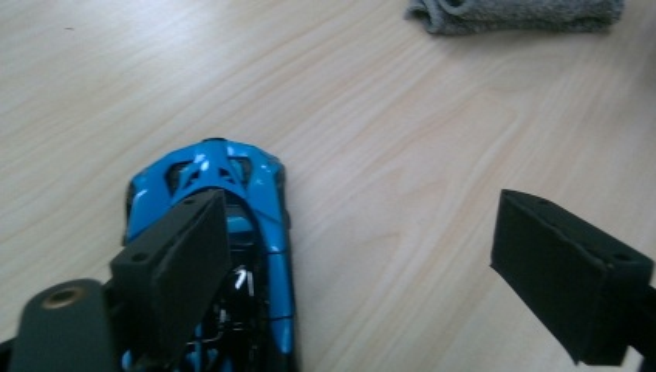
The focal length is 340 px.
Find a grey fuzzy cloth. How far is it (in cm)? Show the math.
Location: (452, 17)
Edges: (416, 17), (618, 17)
Size in the image = 618 - 416 = 202 px
Real size ~ 14.5 cm
Distance = focal length * real size / size in the image = 340 * 14.5 / 202 = 24.4 cm
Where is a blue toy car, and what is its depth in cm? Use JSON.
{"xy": [242, 340], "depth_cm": 11.8}
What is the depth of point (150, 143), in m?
0.178
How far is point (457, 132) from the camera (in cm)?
19.7
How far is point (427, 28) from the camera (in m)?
0.234
